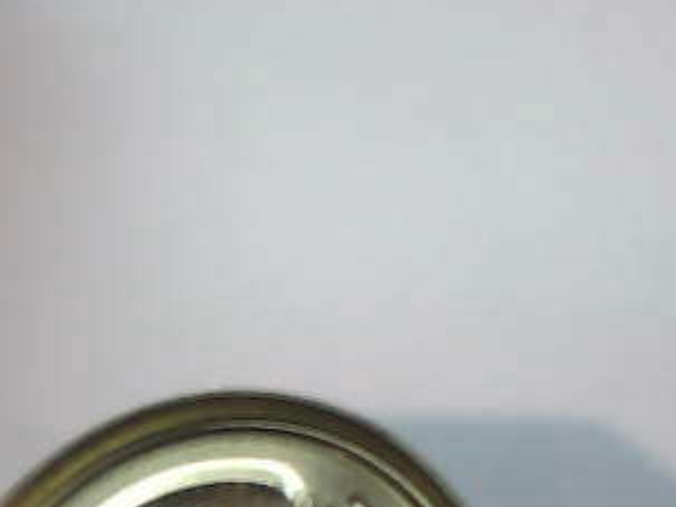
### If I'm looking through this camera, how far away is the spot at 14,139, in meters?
0.176 meters

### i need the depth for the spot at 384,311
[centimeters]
15.8 centimeters

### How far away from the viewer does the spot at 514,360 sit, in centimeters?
15.4 centimeters

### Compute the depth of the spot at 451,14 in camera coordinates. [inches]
7.1 inches

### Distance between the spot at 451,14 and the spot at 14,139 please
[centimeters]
8.0 centimeters

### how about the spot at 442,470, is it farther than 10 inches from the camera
No

